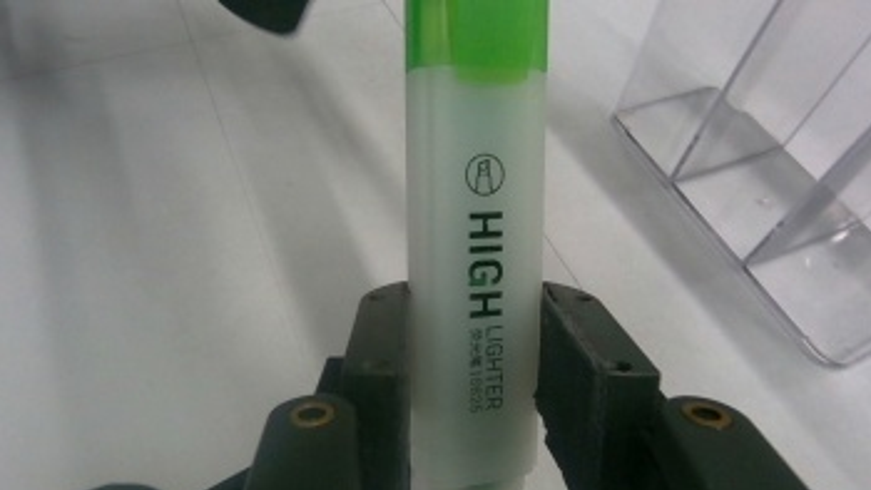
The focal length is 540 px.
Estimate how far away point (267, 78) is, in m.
0.229
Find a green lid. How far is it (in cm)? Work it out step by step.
Location: (476, 36)
Endpoints: (406, 38), (546, 38)
Size in the image = 546 - 406 = 140 px
Actual size ≈ 2.0 cm
Distance = focal length · actual size / size in the image = 540 · 2.0 / 140 = 7.7 cm
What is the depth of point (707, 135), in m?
0.222
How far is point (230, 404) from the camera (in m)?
0.155
